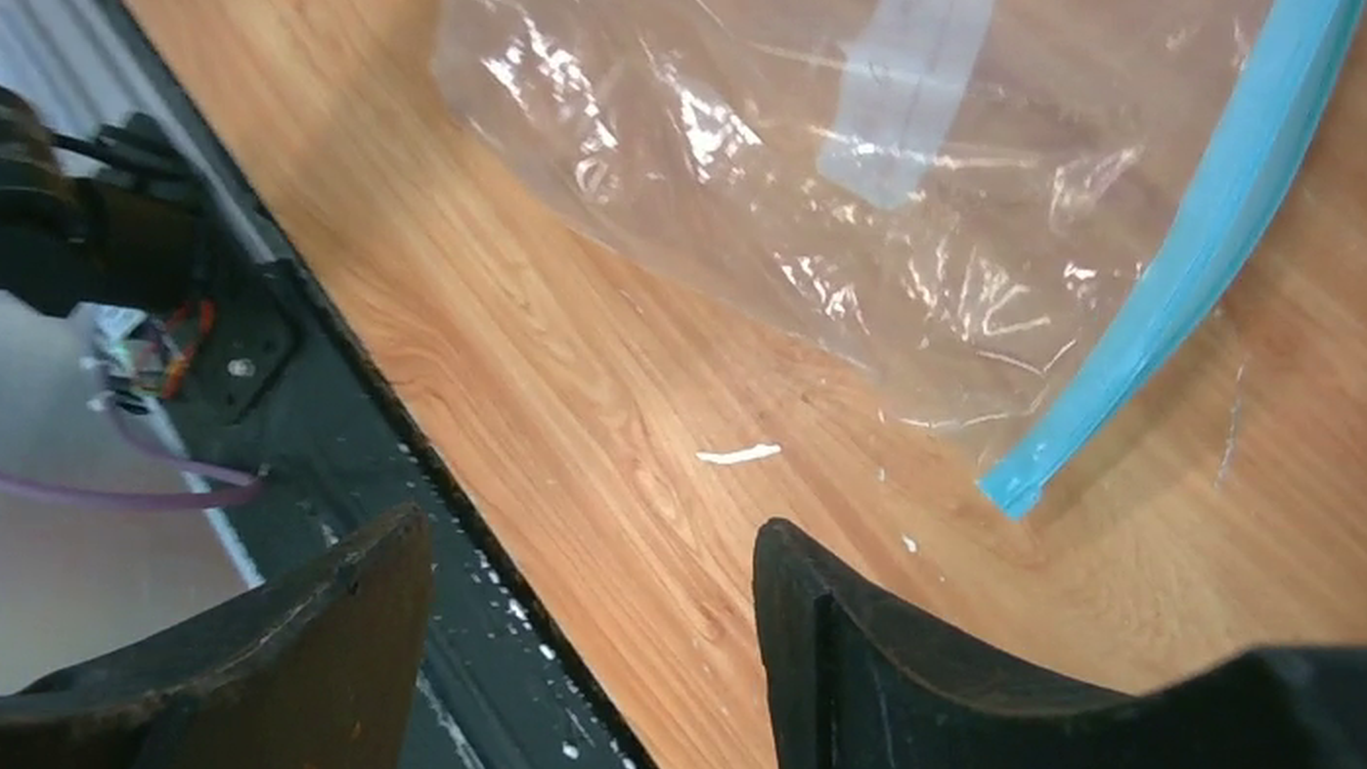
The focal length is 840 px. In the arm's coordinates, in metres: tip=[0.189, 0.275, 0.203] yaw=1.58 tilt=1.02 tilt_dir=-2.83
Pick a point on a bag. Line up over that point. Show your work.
Bag: pixel (820, 157)
Where the gripper would land: (829, 504)
Offset right in the picture: about 0.001 m
Offset up in the picture: about 0.130 m
Picture right, in the arm's axes = (cos(yaw), sin(yaw)) = (cos(1.58), sin(1.58)) = (-0.009, 1.000)
Picture up, in the arm's axes = (-sin(yaw), cos(yaw)) = (-1.000, -0.009)
Move = offset right * picture right + offset up * picture up = 0.001 * (-0.009, 1.000) + 0.130 * (-1.000, -0.009) = (-0.130, 0.000) m
New position = tip + move = (0.189, 0.275) + (-0.130, 0.000) = (0.059, 0.275) m
Length of the move = sqrt((-0.130)^2 + 0.000^2) = 0.130 m
Already lined up (within 0.02 m)? 0.130 >= 0.02, so no
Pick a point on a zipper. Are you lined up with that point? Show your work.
Zipper: pixel (1191, 235)
Where the gripper would land: (829, 504)
Offset right in the picture: about 0.110 m
Offset up in the picture: about 0.072 m
Picture right, in the arm's axes = (cos(yaw), sin(yaw)) = (cos(1.58), sin(1.58)) = (-0.009, 1.000)
Picture up, in the arm's axes = (-sin(yaw), cos(yaw)) = (-1.000, -0.009)
Move = offset right * picture right + offset up * picture up = 0.110 * (-0.009, 1.000) + 0.072 * (-1.000, -0.009) = (-0.073, 0.109) m
New position = tip + move = (0.189, 0.275) + (-0.073, 0.109) = (0.116, 0.384) m
Length of the move = sqrt((-0.073)^2 + 0.109^2) = 0.131 m
Lined up (within 0.02 m)? 0.131 >= 0.02, so no
